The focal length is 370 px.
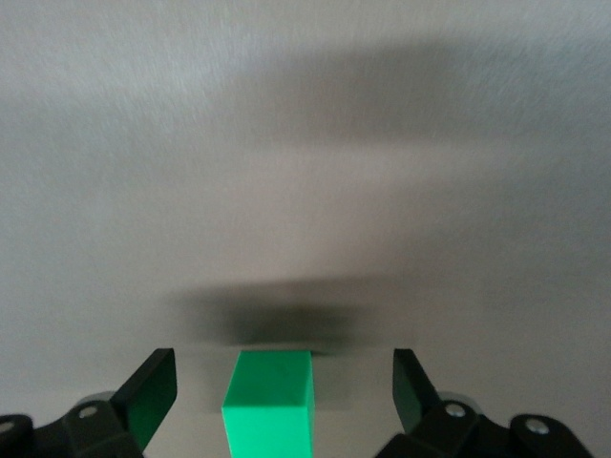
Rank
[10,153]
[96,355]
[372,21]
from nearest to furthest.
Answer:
1. [372,21]
2. [10,153]
3. [96,355]

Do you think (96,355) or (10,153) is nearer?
(10,153)

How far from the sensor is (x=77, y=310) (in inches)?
6.97

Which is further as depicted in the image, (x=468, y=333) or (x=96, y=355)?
(x=96, y=355)

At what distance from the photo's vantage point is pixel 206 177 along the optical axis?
0.149 meters

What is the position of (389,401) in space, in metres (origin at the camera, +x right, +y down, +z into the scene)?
(0.040, 0.083, 0.181)

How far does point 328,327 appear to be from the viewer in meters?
0.169

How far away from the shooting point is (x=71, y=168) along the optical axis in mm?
152

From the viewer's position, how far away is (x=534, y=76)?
5.00 inches

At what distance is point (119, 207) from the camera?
157 mm

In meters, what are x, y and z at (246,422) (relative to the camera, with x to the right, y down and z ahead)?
(-0.023, 0.072, 0.139)

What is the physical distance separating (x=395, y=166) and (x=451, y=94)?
31 millimetres

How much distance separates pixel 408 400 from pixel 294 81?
0.119 meters

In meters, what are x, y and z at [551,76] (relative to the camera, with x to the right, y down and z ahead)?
(0.084, -0.054, 0.126)

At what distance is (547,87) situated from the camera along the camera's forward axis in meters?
0.128

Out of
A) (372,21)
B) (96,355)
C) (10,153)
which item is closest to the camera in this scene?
(372,21)

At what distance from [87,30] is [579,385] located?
0.254 metres

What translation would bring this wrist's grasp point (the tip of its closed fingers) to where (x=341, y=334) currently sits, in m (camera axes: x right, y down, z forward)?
(0.025, -0.016, 0.006)

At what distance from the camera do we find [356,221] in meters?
0.151

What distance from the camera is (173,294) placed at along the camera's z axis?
17.0 centimetres

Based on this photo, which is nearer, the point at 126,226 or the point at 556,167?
the point at 556,167

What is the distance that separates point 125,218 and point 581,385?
220 mm

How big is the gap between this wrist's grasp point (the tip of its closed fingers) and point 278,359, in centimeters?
0.7

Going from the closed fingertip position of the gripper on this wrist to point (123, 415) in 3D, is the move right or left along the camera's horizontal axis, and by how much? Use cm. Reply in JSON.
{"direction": "left", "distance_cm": 4.6}

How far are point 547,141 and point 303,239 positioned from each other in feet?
0.325

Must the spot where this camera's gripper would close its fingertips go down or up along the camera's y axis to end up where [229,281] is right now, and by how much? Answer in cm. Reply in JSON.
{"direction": "up", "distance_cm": 4.1}

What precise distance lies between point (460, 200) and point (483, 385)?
0.305ft
